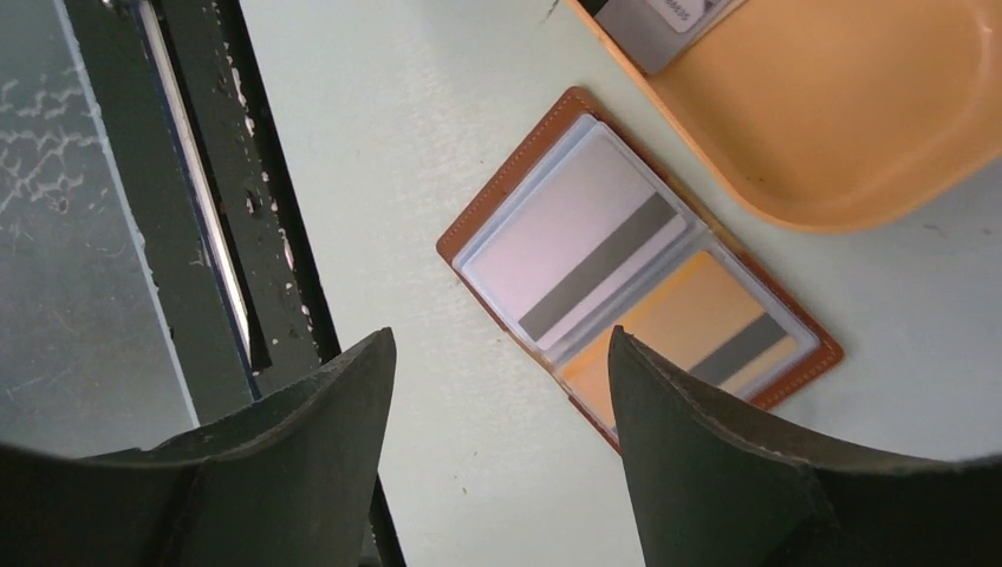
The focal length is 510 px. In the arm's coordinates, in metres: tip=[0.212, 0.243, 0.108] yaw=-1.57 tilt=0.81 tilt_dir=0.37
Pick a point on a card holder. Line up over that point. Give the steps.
Card holder: at (586, 248)
Going straight down, the gripper lands at: (570, 294)
Error right in the picture ≈ 0.007 m
Error up in the picture ≈ 0.021 m
Picture right, in the arm's axes = (cos(yaw), sin(yaw)) = (cos(-1.57), sin(-1.57)) = (0.001, -1.000)
Picture up, in the arm's axes = (-sin(yaw), cos(yaw)) = (1.000, 0.001)
Move = error right · picture right + error up · picture up = 0.007 · (0.001, -1.000) + 0.021 · (1.000, 0.001) = (0.021, -0.007) m
Goal = tip + move = (0.212, 0.243) + (0.021, -0.007) = (0.233, 0.236) m
Distance to move = √(0.021² + (-0.007)²) = 0.022 m
Lined up before the move (within 0.02 m)? 0.022 ≥ 0.02, so no
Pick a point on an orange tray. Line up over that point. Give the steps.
Orange tray: at (830, 99)
Going straight down, the gripper lands at: (570, 294)
Error right in the picture ≈ 0.097 m
Error up in the picture ≈ 0.079 m
Picture right, in the arm's axes = (cos(yaw), sin(yaw)) = (cos(-1.57), sin(-1.57)) = (0.001, -1.000)
Picture up, in the arm's axes = (-sin(yaw), cos(yaw)) = (1.000, 0.001)
Move = error right · picture right + error up · picture up = 0.097 · (0.001, -1.000) + 0.079 · (1.000, 0.001) = (0.079, -0.097) m
Goal = tip + move = (0.212, 0.243) + (0.079, -0.097) = (0.291, 0.146) m
Distance to move = √(0.079² + (-0.097)²) = 0.125 m
Lined up before the move (within 0.02 m)? 0.125 ≥ 0.02, so no
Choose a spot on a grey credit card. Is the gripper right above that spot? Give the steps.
Grey credit card: at (656, 26)
Going straight down, the gripper lands at: (570, 294)
Error right in the picture ≈ 0.034 m
Error up in the picture ≈ 0.110 m
Picture right, in the arm's axes = (cos(yaw), sin(yaw)) = (cos(-1.57), sin(-1.57)) = (0.001, -1.000)
Picture up, in the arm's axes = (-sin(yaw), cos(yaw)) = (1.000, 0.001)
Move = error right · picture right + error up · picture up = 0.034 · (0.001, -1.000) + 0.110 · (1.000, 0.001) = (0.110, -0.034) m
Goal = tip + move = (0.212, 0.243) + (0.110, -0.034) = (0.322, 0.209) m
Distance to move = √(0.110² + (-0.034)²) = 0.115 m
Lined up (within 0.02 m)? 0.115 ≥ 0.02, so no
